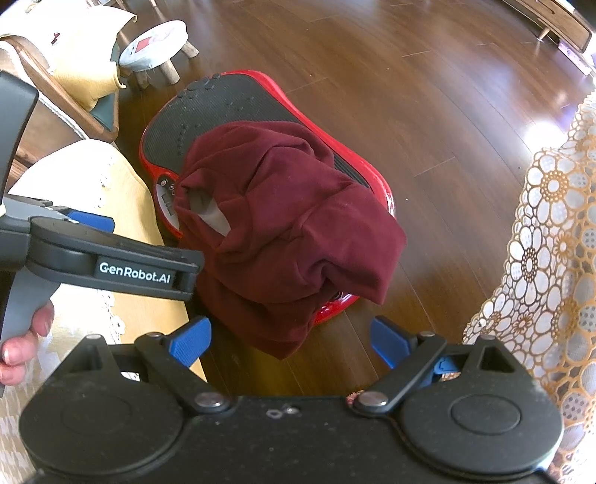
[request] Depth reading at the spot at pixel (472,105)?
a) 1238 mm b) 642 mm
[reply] b
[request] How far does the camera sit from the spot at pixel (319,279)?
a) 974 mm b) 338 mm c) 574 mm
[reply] b
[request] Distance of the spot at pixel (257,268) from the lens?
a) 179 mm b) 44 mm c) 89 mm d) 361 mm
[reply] d
